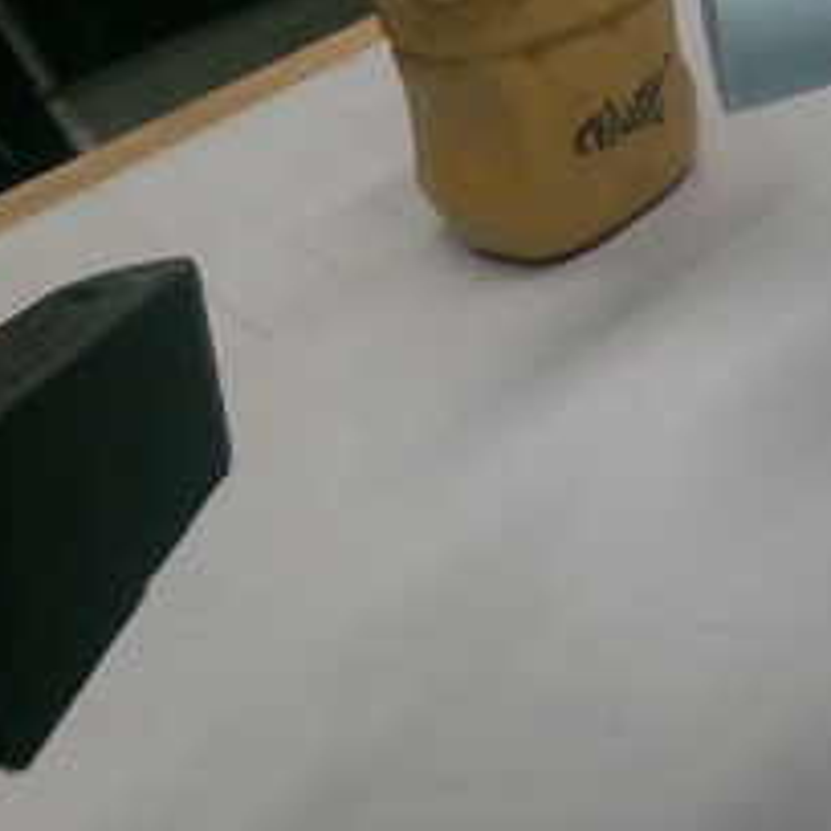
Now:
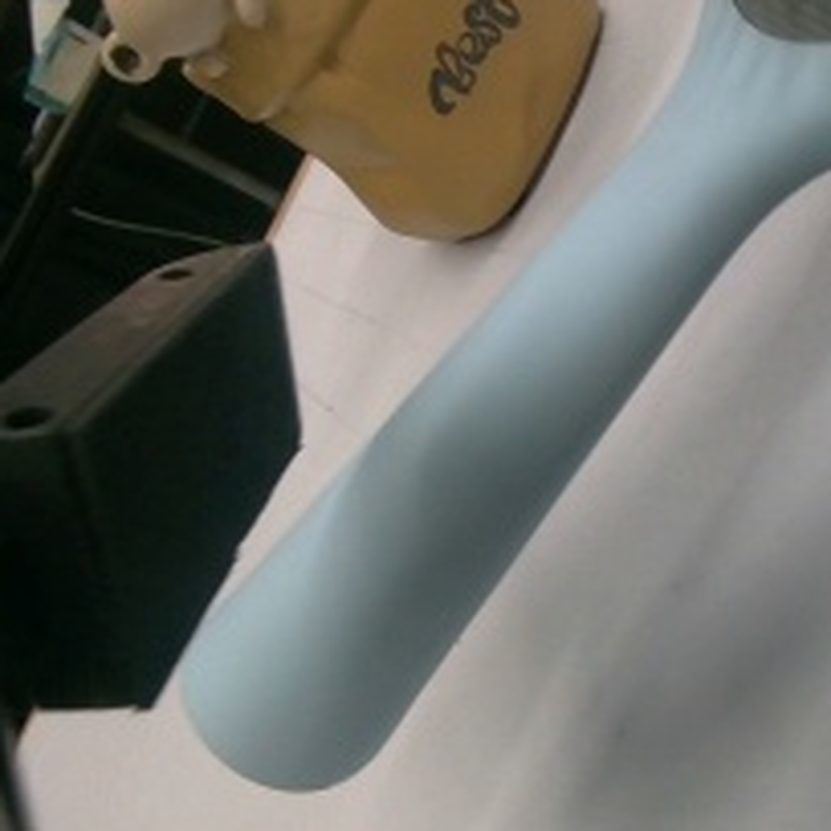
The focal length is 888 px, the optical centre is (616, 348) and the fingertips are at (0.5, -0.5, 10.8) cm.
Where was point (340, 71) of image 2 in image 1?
[531, 66]
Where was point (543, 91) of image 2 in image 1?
[644, 182]
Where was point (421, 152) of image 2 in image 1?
[540, 168]
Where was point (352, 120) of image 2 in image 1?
[510, 107]
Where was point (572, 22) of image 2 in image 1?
[682, 149]
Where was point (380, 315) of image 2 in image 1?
[347, 270]
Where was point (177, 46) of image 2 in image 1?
out of view
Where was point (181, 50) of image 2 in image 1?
out of view
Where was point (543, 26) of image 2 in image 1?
[670, 138]
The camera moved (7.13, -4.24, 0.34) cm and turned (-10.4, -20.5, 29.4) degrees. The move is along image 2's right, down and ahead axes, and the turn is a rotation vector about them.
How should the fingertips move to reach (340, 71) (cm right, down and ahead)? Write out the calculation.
In image 1: (531, 66)
Lens distortion: small
With the camera's turn undone = (531, 66) rotated by (10.4, 20.5, -29.4) degrees = (662, -116)
Disparity in x = 662 - 340 = 322 px
Pixels from centre = 662 - 616 = 46 px
Depth = (focal length · move right - pixels from centre · move ahead) / disparity = (888 · 7.13 - 46 · 0.34) / 322 = (6331.44 - 15.64) / 322 = 6315.8 / 322 = 19.6 cm
Right of the camera = (x - centre x) · depth / focal length = (340 - 616) · 19.6 / 888 = -6.1 cm
Down from the camera = (y - centre y) · depth / focal length = (71 - 348) · 19.6 / 888 = -6.1 cm
Offset = (right, down, depth) - fingertips = (-6.1, -6.1, 19.6) - (0.5, -0.5, 10.8) = (-6.6, -5.6, 8.8) cm
Between the fingers? no
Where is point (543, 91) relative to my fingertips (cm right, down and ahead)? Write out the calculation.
In image 1: (644, 182)
Lens distortion: small
With the camera's turn undone = (644, 182) rotated by (10.4, 20.5, -29.4) degrees = (833, -80)
Disparity in x = 833 - 543 = 290 px
Pixels from centre = 833 - 616 = 217 px
Depth = (focal length · move right - pixels from centre · move ahead) / disparity = (888 · 7.13 - 217 · 0.34) / 290 = (6331.44 - 73.78) / 290 = 6257.66 / 290 = 21.6 cm
Right of the camera = (x - centre x) · depth / focal length = (543 - 616) · 21.6 / 888 = -1.8 cm
Down from the camera = (y - centre y) · depth / focal length = (91 - 348) · 21.6 / 888 = -6.3 cm
Offset = (right, down, depth) - fingertips = (-1.8, -6.3, 21.6) - (0.5, -0.5, 10.8) = (-2.3, -5.8, 10.8) cm
Between the fingers? no
